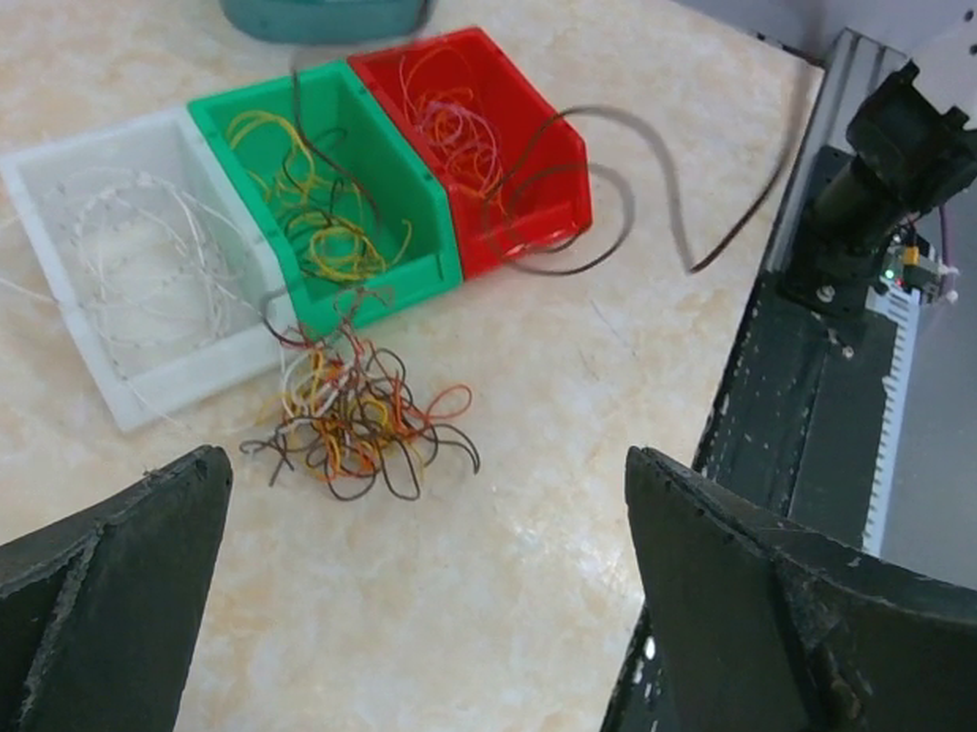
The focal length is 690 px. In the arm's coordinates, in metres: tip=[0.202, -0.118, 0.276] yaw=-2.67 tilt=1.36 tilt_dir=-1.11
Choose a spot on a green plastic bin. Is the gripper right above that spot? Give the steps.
Green plastic bin: pixel (351, 130)
Spot straight below the gripper: (389, 639)
Error right in the picture ~ -0.038 m
Error up in the picture ~ 0.341 m
Picture right, in the arm's axes = (cos(yaw), sin(yaw)) = (cos(-2.67), sin(-2.67)) = (-0.891, -0.454)
Picture up, in the arm's axes = (-sin(yaw), cos(yaw)) = (0.454, -0.891)
Move = error right * picture right + error up * picture up = -0.038 * (-0.891, -0.454) + 0.341 * (0.454, -0.891) = (0.189, -0.287) m
Goal = tip + move = (0.202, -0.118) + (0.189, -0.287) = (0.391, -0.405) m
Distance to move = sqrt(0.189**2 + (-0.287)**2) = 0.344 m
Lined up (within 0.02 m)? 0.344 >= 0.02, so no
